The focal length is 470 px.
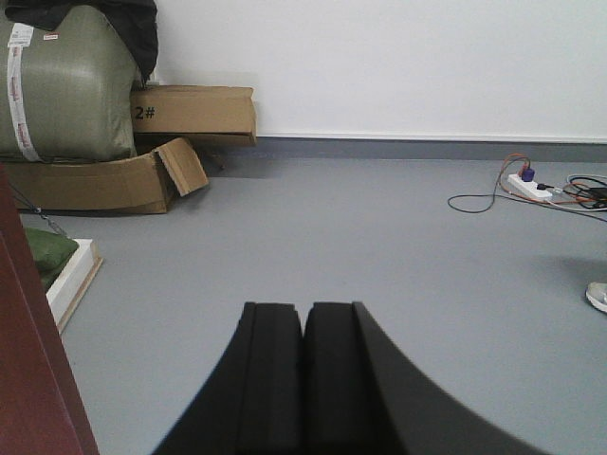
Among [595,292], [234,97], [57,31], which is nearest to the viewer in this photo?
[595,292]

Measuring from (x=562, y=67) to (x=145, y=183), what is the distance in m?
1.869

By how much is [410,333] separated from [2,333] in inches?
43.39

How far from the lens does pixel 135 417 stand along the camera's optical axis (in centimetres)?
111.5

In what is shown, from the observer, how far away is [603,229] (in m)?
1.858

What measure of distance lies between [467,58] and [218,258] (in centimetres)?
140.0

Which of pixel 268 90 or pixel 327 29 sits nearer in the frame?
pixel 327 29

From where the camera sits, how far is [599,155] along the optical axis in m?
2.357

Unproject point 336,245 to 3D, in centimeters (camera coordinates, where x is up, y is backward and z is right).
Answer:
(-13.0, -173.0, 12.3)

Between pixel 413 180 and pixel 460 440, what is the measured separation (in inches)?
85.70

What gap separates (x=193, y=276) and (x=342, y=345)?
151.6 centimetres

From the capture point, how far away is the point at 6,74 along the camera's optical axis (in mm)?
1621

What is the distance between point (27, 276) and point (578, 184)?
7.509 ft

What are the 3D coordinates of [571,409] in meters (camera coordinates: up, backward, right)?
(-0.488, -1.157, 0.659)

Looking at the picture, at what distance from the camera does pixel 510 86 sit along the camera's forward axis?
85.38 inches

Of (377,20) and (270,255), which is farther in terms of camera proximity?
(377,20)

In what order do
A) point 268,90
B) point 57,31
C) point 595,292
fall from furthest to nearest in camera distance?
point 268,90, point 57,31, point 595,292

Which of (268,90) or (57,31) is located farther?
(268,90)

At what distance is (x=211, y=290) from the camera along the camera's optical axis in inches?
59.20

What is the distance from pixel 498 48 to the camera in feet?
6.781

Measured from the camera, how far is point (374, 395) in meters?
0.088

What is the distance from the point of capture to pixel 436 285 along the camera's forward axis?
154.8cm

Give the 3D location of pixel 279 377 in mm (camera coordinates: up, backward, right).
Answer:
(-34, -96, -5)
